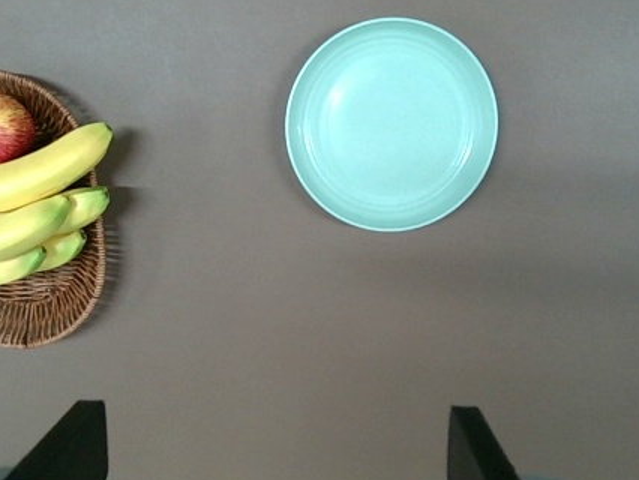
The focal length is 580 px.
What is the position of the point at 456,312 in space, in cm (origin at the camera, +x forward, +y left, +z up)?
(60.7, -14.2, -7.5)

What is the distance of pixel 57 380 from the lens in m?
0.639

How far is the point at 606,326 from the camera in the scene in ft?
1.987

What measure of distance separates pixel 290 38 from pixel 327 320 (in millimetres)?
286

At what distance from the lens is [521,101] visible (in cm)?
55.5

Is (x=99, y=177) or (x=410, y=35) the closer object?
(x=410, y=35)

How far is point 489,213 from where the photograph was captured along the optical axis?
0.582 m

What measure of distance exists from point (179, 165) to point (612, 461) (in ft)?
1.842

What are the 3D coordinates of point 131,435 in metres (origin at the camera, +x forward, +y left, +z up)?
(0.653, 0.210, -0.218)

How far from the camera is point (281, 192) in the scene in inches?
22.95

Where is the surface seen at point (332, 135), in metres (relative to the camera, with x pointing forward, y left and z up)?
(0.563, -0.012, 0.101)

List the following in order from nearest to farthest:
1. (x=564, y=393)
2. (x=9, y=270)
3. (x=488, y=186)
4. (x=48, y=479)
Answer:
(x=48, y=479), (x=9, y=270), (x=488, y=186), (x=564, y=393)

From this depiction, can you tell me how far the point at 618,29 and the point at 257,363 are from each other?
488mm

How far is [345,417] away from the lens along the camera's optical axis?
0.639 m

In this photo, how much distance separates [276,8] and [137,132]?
0.183 meters

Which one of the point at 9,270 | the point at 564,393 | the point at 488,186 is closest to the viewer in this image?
the point at 9,270

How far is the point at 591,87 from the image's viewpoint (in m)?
0.550

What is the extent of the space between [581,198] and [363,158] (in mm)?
220

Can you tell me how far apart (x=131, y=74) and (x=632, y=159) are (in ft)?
1.630

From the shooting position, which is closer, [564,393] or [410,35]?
[410,35]

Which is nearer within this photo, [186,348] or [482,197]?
[482,197]

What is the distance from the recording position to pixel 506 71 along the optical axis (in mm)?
549

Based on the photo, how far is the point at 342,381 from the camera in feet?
2.066
